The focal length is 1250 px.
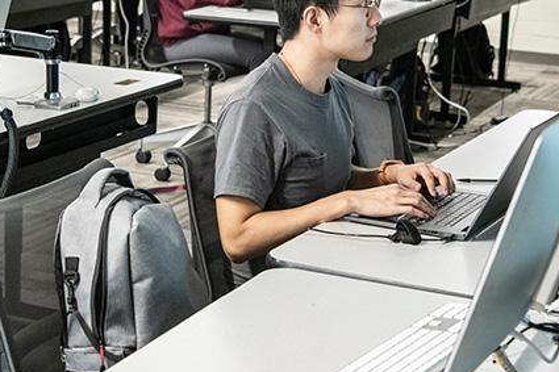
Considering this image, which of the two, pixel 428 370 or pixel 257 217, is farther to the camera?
pixel 257 217

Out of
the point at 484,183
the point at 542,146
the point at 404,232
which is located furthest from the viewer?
the point at 484,183

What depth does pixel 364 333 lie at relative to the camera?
6.36ft

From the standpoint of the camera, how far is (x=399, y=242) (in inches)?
92.8

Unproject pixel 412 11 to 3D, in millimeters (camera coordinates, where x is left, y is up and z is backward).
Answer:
(-585, 771, -5532)

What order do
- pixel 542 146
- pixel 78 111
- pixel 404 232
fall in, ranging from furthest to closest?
pixel 78 111 > pixel 404 232 > pixel 542 146

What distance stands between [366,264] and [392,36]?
330 cm

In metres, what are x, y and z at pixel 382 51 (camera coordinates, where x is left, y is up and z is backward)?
(-0.44, 0.57, -5.35)

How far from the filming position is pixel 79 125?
11.5 feet

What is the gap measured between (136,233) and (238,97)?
21.4 inches

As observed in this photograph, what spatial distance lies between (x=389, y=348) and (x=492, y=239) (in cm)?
63

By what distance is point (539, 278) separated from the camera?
4.89 ft

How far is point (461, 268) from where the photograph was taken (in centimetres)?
224

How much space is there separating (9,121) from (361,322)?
4.58ft

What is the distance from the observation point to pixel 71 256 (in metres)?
1.99

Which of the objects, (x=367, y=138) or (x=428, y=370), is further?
(x=367, y=138)

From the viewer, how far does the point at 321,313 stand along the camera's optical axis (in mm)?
2009

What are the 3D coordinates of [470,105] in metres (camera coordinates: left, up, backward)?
(-1.04, 0.44, -6.92)

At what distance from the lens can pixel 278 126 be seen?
2405 millimetres

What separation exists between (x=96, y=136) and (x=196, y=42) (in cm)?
181

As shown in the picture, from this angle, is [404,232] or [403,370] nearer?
[403,370]

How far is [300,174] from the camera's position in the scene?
8.09ft

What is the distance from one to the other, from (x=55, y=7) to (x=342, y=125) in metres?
3.98
